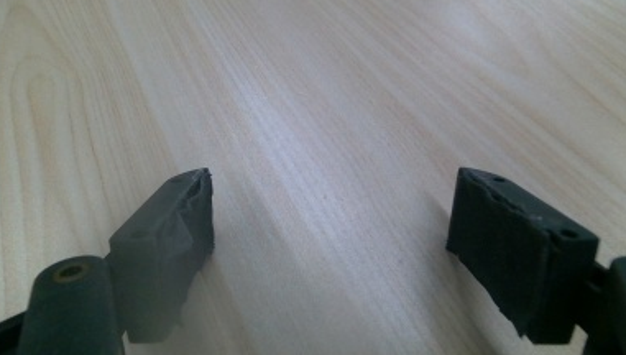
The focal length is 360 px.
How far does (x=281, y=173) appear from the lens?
0.118m

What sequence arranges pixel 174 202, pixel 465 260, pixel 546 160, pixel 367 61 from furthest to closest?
pixel 367 61 > pixel 546 160 > pixel 465 260 > pixel 174 202

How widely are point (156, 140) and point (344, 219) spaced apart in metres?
0.070

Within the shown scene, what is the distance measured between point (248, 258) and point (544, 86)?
0.127 meters

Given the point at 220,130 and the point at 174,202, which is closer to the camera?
the point at 174,202

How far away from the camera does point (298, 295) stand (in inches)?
3.91

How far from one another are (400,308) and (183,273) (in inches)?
2.29

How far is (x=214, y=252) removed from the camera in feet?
0.343

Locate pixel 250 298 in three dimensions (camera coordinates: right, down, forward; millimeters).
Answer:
(-17, 33, 99)

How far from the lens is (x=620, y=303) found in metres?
0.053

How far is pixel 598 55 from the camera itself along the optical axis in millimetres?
147

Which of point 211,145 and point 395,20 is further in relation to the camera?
point 395,20

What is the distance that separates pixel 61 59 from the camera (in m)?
0.142

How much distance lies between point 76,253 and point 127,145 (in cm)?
3.9

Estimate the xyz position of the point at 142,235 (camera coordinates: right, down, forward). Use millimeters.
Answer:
(-29, 10, 60)

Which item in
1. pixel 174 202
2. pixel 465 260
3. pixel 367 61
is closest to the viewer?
pixel 174 202

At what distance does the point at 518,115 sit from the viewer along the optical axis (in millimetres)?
131

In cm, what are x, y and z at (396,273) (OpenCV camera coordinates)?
(2.4, 2.7, 10.3)

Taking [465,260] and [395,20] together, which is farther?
[395,20]

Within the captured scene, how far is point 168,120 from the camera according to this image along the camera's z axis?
12.7 centimetres

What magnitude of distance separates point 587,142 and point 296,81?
105 mm

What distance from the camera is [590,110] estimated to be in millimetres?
133

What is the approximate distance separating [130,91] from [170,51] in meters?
0.024
